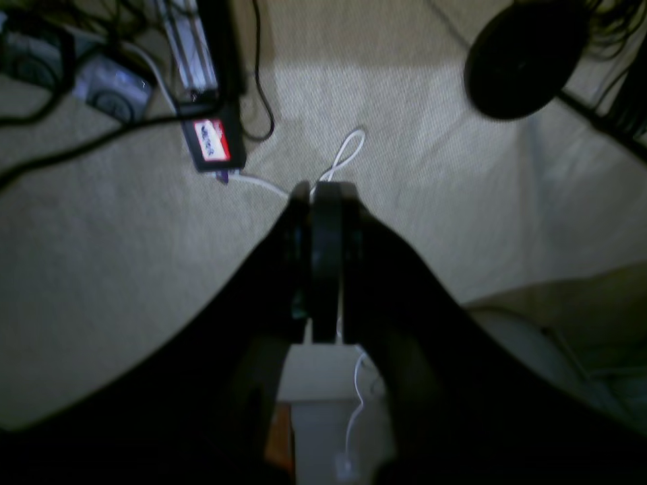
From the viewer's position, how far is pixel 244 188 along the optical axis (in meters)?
0.31

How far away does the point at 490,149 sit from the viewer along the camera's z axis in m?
0.30

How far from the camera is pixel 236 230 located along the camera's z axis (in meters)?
0.33

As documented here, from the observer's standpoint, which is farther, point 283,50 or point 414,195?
point 414,195

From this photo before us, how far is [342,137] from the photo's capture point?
0.28m

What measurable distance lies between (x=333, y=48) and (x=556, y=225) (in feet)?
0.89

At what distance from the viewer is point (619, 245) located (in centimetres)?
37.7

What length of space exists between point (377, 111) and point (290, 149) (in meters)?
0.07

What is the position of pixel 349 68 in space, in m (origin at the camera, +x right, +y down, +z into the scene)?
(0.018, -0.120, 0.255)

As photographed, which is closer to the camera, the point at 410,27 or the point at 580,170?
the point at 410,27

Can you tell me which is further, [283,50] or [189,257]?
[189,257]

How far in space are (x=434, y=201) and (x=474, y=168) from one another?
0.04 m

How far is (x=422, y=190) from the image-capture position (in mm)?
321

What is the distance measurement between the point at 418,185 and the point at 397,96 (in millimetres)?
81

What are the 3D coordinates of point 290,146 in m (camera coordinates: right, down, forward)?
(-0.026, -0.074, 0.287)

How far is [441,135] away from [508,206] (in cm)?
10.5

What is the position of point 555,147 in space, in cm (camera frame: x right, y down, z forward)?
(19.5, -8.0, 30.4)

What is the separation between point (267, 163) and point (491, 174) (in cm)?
19.2

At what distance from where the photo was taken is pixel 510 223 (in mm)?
351

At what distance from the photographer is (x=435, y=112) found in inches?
11.00

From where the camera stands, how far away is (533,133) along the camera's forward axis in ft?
0.97
